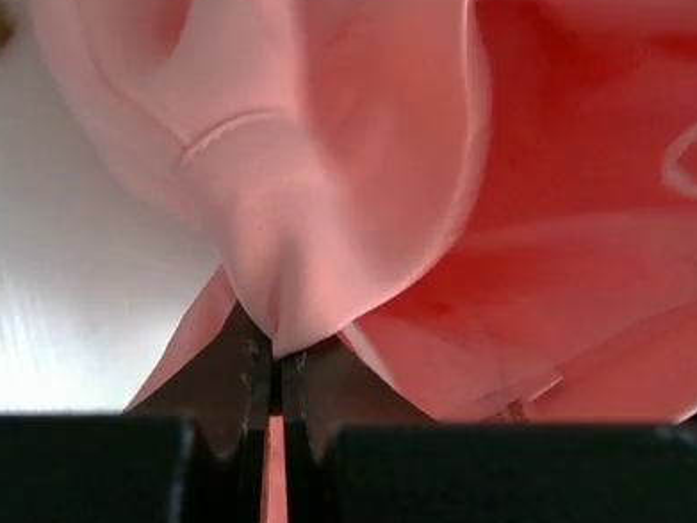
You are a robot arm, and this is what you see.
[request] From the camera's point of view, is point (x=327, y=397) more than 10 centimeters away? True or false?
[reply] false
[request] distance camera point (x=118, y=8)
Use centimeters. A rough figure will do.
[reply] 25 centimeters
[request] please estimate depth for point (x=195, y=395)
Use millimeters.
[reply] 85 millimeters
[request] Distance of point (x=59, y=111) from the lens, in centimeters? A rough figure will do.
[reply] 29 centimeters
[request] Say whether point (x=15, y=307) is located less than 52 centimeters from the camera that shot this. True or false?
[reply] true
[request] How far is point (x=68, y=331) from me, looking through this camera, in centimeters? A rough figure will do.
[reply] 31 centimeters
